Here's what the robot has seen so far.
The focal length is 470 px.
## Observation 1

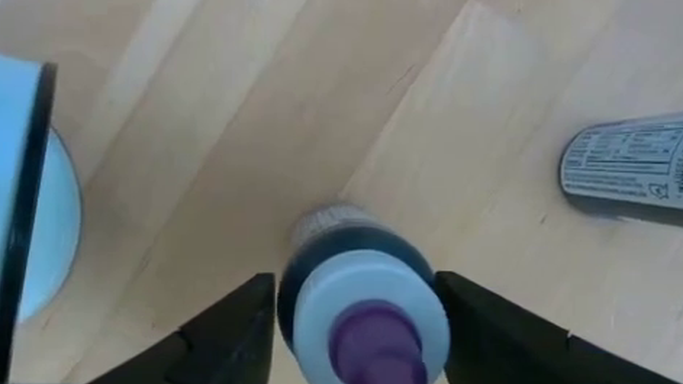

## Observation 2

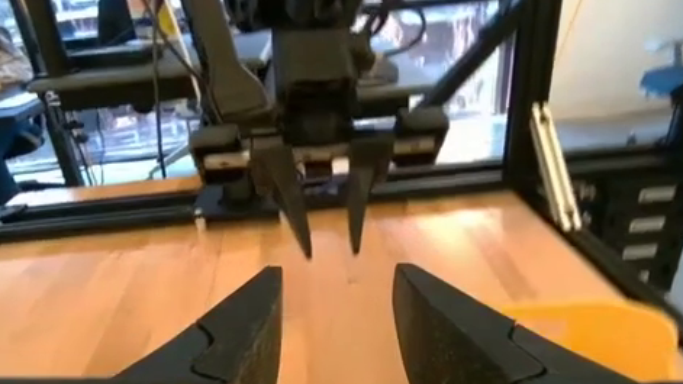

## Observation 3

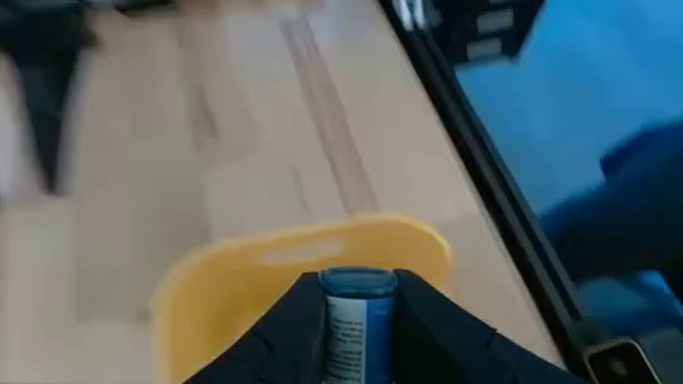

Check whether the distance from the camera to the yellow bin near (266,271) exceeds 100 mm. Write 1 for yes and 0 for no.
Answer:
1
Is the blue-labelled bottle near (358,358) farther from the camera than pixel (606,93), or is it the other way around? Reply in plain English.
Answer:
For the blue-labelled bottle near (358,358) versus pixel (606,93), the deeper object is pixel (606,93).
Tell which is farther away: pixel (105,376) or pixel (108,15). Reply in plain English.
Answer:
Of pixel (105,376) and pixel (108,15), the one farther from the camera is pixel (108,15).
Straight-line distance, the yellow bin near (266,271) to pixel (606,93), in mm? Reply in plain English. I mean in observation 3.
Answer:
The straight-line distance between the yellow bin near (266,271) and pixel (606,93) is 1490 mm.
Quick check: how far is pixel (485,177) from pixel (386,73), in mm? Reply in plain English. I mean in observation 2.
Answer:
Pixel (485,177) and pixel (386,73) sit about 416 mm from each other.
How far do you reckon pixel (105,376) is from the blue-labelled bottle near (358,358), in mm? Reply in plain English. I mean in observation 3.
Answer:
Measured point to point, pixel (105,376) and the blue-labelled bottle near (358,358) are 248 mm apart.
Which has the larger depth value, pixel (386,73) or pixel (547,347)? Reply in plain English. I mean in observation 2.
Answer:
Between pixel (386,73) and pixel (547,347), the object deeper in the scene is pixel (386,73).
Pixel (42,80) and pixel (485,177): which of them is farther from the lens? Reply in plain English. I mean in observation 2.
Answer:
Comparing pixel (485,177) and pixel (42,80), the more distant object is pixel (42,80).
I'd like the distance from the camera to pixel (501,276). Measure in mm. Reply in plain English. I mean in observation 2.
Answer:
From where the picture was taken, pixel (501,276) is about 471 mm away.
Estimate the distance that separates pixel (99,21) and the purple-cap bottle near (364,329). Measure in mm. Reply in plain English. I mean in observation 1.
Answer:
Pixel (99,21) and the purple-cap bottle near (364,329) are 151 mm apart.
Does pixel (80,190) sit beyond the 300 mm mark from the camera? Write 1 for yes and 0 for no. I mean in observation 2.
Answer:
1
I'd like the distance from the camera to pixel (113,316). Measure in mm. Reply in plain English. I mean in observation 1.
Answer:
The distance from the camera to pixel (113,316) comes out to 165 mm.
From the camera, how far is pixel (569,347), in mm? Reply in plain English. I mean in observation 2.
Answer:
Pixel (569,347) is at a depth of 314 mm.
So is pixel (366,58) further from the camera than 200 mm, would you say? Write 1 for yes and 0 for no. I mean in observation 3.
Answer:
1
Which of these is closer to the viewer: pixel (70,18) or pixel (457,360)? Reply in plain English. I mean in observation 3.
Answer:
Of pixel (70,18) and pixel (457,360), the lower depth value goes to pixel (457,360).
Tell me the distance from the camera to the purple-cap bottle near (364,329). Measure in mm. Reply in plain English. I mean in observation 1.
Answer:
The purple-cap bottle near (364,329) sits 73 mm from the camera.
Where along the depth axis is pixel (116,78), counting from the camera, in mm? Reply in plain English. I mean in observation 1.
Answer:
In camera coordinates, pixel (116,78) has a depth of 163 mm.
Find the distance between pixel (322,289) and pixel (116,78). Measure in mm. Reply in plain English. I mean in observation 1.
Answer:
From pixel (322,289) to pixel (116,78) it is 128 mm.
